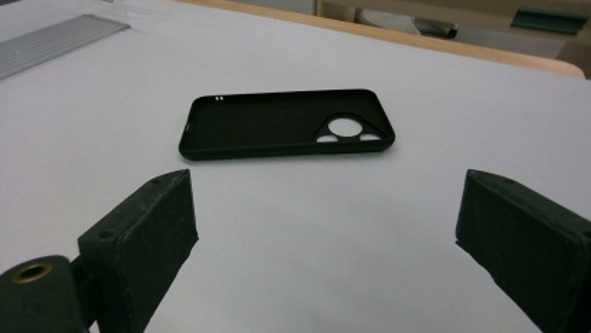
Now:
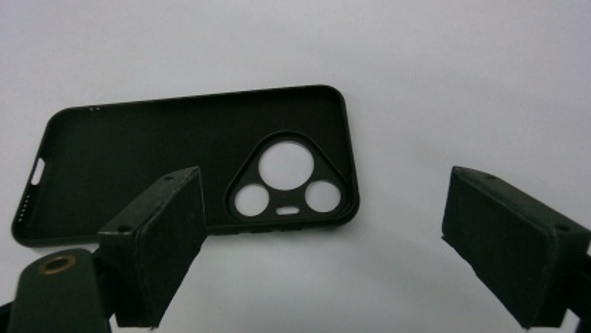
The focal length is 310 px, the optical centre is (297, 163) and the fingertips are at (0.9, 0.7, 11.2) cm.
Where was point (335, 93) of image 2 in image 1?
[371, 92]
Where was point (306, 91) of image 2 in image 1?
[353, 92]
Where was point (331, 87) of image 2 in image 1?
[369, 90]
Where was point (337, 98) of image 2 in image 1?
[373, 95]
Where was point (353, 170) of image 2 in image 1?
[388, 124]
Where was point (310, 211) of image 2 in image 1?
[363, 140]
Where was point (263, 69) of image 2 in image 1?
[322, 85]
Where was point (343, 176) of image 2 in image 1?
[382, 130]
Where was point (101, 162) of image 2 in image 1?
[227, 123]
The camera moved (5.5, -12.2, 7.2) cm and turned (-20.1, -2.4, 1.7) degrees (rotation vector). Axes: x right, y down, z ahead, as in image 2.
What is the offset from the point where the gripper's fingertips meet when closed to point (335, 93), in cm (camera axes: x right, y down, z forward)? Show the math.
Match in image 1: (371, 92)
Lens distortion: small
With the camera's turn undone = (371, 92) rotated by (20.1, 2.4, -1.7) degrees = (394, -43)
Disparity in y = -43 - 93 = -136 px
Pixels from centre = -43 - 163 = -206 px
Depth = (focal length × move down - pixels from centre × move ahead) / disparity = (310 × (-12.2) - (-206) × 7.2) / (-136) = (-3782 - (-1483.2)) / (-136) = -2298.8 / (-136) = 16.9 cm
Right of the camera = (x - centre x) × depth / focal length = (335 - 297) × 16.9 / 310 = 2.1 cm
Down from the camera = (y - centre y) × depth / focal length = (93 - 163) × 16.9 / 310 = -3.8 cm
Offset = (right, down, depth) - fingertips = (2.1, -3.8, 16.9) - (0.9, 0.7, 11.2) = (1.2, -4.5, 5.7) cm
Between the fingers? no
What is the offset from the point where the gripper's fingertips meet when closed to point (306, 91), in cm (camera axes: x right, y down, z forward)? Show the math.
Match in image 1: (353, 92)
Lens distortion: small
With the camera's turn undone = (353, 92) rotated by (20.1, 2.4, -1.7) degrees = (373, -42)
Disparity in y = -42 - 91 = -133 px
Pixels from centre = -42 - 163 = -205 px
Depth = (focal length × move down - pixels from centre × move ahead) / disparity = (310 × (-12.2) - (-205) × 7.2) / (-133) = (-3782 - (-1476)) / (-133) = -2306 / (-133) = 17.3 cm
Right of the camera = (x - centre x) × depth / focal length = (306 - 297) × 17.3 / 310 = 0.5 cm
Down from the camera = (y - centre y) × depth / focal length = (91 - 163) × 17.3 / 310 = -4.0 cm
Offset = (right, down, depth) - fingertips = (0.5, -4.0, 17.3) - (0.9, 0.7, 11.2) = (-0.4, -4.7, 6.1) cm
Between the fingers? no
